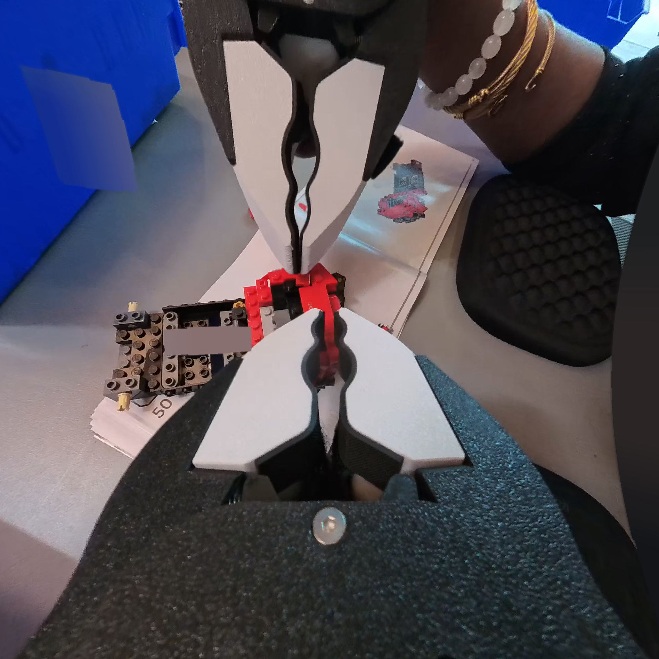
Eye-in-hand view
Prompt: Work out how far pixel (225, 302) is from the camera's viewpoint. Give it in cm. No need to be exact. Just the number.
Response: 18

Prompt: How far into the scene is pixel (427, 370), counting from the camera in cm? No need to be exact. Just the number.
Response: 9

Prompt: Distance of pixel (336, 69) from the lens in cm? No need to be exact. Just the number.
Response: 11

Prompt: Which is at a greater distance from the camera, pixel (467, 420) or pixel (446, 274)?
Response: pixel (446, 274)

